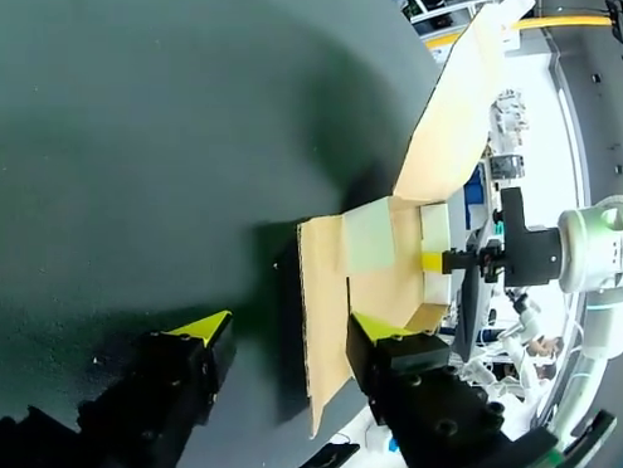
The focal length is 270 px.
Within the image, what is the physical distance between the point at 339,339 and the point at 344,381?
0.154 feet

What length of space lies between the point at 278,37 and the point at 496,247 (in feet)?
0.995

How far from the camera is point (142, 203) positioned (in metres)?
0.090

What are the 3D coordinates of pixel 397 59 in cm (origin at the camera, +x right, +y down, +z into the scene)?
(13.6, -26.2, 32.7)

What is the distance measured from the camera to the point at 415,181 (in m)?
0.180

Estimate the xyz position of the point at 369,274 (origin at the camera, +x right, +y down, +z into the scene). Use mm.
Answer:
(48, 34, 217)

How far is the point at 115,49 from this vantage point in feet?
0.235

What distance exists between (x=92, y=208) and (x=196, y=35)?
0.103m

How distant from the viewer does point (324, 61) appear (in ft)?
0.606

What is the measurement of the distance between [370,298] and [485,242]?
4.859ft

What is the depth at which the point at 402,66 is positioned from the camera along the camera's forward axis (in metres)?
0.342

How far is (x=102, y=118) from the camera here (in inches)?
2.91

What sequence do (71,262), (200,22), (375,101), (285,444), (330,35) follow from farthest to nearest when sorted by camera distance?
(375,101)
(330,35)
(285,444)
(200,22)
(71,262)

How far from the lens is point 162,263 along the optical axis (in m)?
0.097

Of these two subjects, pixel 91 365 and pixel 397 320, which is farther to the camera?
pixel 397 320

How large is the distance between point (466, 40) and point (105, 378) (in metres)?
0.247

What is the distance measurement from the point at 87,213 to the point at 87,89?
0.052 meters

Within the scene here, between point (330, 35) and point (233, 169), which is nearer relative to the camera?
point (233, 169)

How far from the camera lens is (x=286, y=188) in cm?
15.1

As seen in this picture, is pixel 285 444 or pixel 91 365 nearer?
pixel 91 365

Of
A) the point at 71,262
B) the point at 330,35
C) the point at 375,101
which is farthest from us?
the point at 375,101

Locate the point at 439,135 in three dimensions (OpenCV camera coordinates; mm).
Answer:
(87, -64, 154)

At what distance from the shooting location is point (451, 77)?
0.116 m
